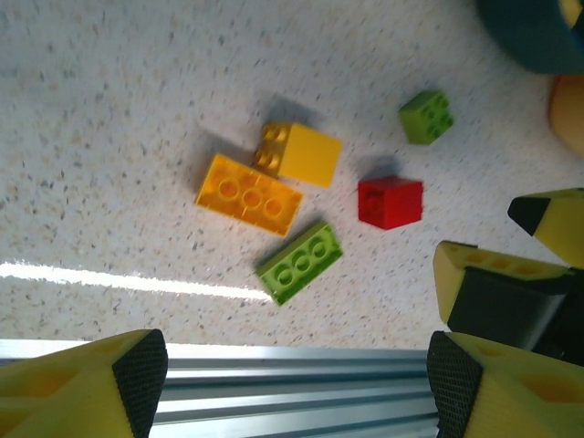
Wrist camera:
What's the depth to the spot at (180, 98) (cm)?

20.1 cm

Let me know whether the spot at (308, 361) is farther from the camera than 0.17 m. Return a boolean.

True

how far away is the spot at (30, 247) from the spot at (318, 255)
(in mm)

176 mm

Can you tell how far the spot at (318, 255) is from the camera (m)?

0.264 m

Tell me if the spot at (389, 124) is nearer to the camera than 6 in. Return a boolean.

False

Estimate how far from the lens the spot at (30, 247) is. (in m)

0.184 m

